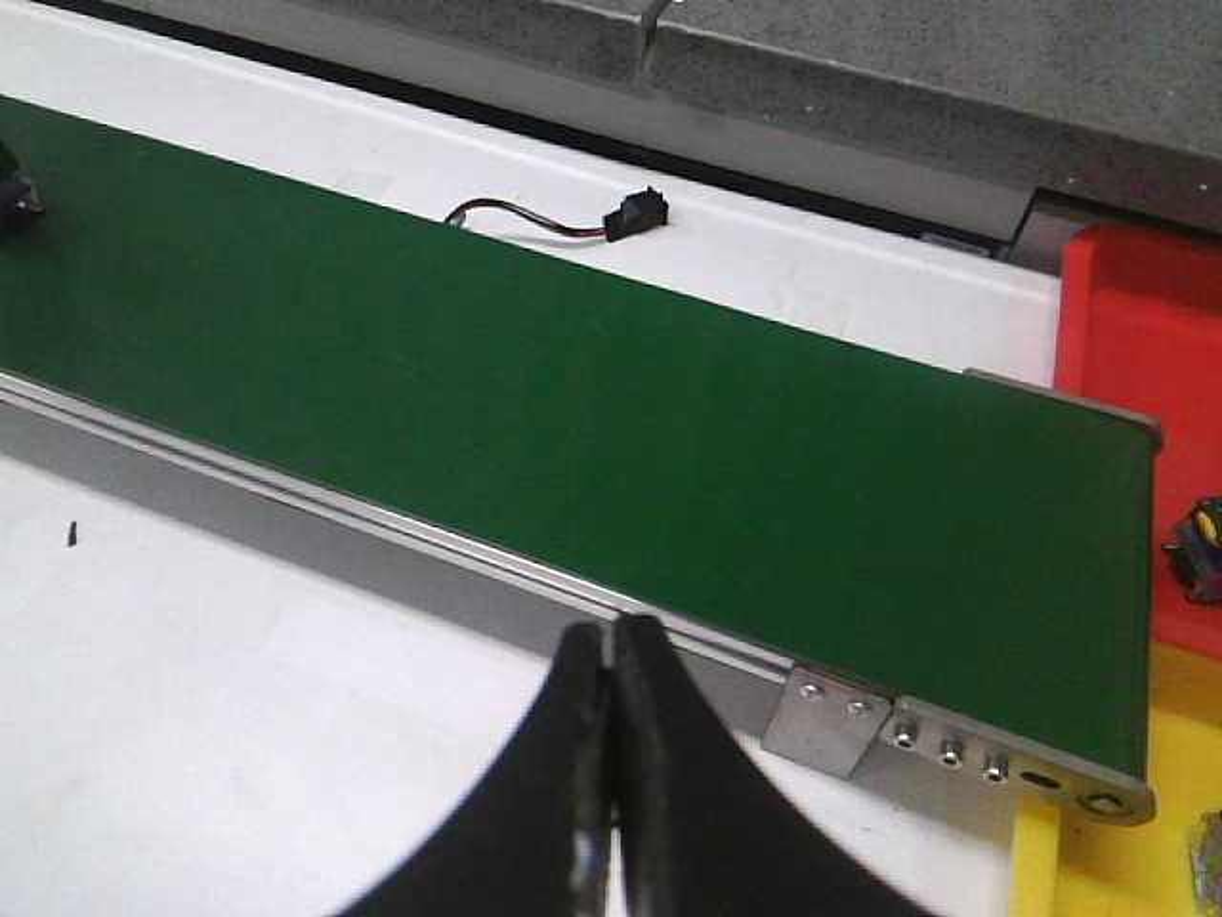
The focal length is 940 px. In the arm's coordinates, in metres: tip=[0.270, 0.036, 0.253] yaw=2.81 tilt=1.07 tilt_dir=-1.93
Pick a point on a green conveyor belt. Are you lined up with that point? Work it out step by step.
Green conveyor belt: at (923, 530)
Where the gripper would land if lowered vertically: below the image
Error right in the image: about 0.119 m
Error up in the image: about 0.146 m
Image right, in the arm's axes = (cos(yaw), sin(yaw)) = (cos(2.81), sin(2.81)) = (-0.946, 0.326)
Image up, in the arm's axes = (-sin(yaw), cos(yaw)) = (-0.326, -0.946)
Move = error right * image right + error up * image up = 0.119 * (-0.946, 0.326) + 0.146 * (-0.326, -0.946) = (-0.160, -0.099) m
Target = tip + move = (0.270, 0.036) + (-0.160, -0.099) = (0.110, -0.063) m
Distance to move = sqrt((-0.160)^2 + (-0.099)^2) = 0.188 m
Lined up (within 0.02 m)? 0.188 >= 0.02, so no
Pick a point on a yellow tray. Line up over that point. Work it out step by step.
Yellow tray: at (1079, 868)
Where the gripper would land if lowered vertically: below the image
Error right in the image: about 0.173 m
Error up in the image: about 0.051 m
Image right, in the arm's axes = (cos(yaw), sin(yaw)) = (cos(2.81), sin(2.81)) = (-0.946, 0.326)
Image up, in the arm's axes = (-sin(yaw), cos(yaw)) = (-0.326, -0.946)
Move = error right * image right + error up * image up = 0.173 * (-0.946, 0.326) + 0.051 * (-0.326, -0.946) = (-0.180, 0.008) m
Target = tip + move = (0.270, 0.036) + (-0.180, 0.008) = (0.090, 0.044) m
Distance to move = sqrt((-0.180)^2 + 0.008^2) = 0.180 m
Lined up already (within 0.02 m)? 0.180 >= 0.02, so no
